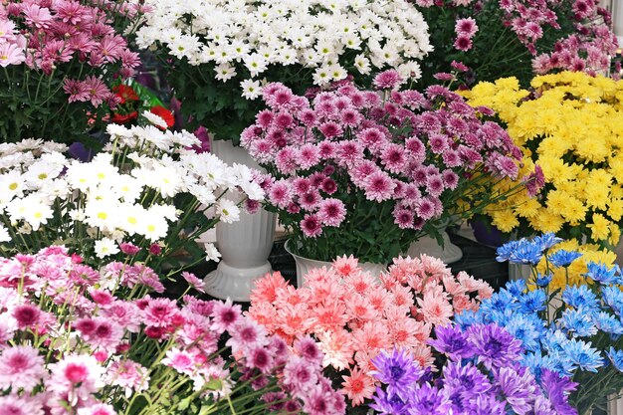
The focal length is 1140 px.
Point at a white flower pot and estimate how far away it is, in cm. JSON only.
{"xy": [241, 242], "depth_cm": 202.0}
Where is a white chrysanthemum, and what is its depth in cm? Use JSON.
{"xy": [30, 210], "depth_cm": 142.0}
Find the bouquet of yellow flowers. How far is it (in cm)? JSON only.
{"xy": [562, 155], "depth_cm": 194.6}
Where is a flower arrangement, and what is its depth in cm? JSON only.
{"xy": [376, 164], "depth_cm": 178.9}
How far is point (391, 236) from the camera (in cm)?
180.1
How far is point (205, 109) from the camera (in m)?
1.902
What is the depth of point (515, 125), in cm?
200.4
